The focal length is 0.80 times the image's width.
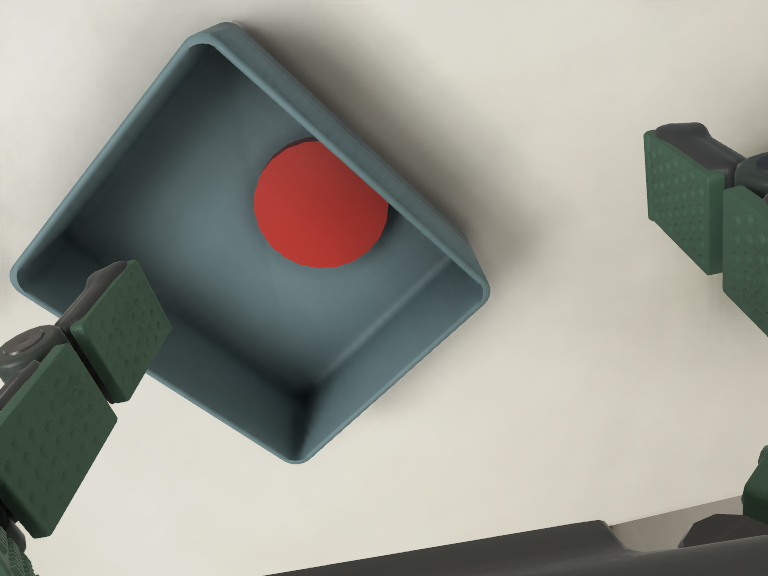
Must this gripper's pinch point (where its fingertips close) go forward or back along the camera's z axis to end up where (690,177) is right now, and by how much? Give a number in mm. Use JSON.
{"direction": "back", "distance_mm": 38}

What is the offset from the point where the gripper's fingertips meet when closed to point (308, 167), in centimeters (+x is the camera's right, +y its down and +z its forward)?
(-3.1, -3.5, 8.0)

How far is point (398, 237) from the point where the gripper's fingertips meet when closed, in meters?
0.107

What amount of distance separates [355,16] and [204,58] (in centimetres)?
6.0

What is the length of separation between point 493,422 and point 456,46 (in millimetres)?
192

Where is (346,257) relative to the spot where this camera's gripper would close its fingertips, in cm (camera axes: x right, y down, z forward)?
(-1.7, 0.0, 10.0)

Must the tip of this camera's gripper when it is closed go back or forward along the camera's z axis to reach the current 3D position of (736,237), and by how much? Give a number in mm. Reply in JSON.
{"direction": "back", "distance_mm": 52}

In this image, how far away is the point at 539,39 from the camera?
0.244 meters

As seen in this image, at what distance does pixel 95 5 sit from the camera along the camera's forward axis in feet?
0.753

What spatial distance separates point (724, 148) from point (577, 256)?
15.6cm

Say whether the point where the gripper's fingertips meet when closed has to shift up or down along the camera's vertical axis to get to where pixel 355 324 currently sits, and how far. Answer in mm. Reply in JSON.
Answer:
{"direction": "down", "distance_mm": 31}

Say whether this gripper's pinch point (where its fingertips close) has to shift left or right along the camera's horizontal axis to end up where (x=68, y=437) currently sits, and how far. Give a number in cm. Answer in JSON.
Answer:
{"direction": "left", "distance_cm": 6.8}

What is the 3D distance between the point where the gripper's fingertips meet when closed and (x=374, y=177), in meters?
0.054

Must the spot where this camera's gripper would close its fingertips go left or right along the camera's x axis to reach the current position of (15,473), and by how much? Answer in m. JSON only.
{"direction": "left", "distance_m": 0.070}

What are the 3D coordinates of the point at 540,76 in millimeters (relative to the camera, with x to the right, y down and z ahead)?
(64, -86, 251)

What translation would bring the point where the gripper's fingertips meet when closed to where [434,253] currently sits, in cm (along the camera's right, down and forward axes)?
(2.2, -0.2, 11.1)

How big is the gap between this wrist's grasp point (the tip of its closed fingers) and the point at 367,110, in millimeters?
102

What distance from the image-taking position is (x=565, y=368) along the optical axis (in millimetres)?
318

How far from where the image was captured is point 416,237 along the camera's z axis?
27.7 centimetres

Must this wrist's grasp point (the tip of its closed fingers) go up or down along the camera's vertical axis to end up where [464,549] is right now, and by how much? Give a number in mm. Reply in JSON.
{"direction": "down", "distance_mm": 37}
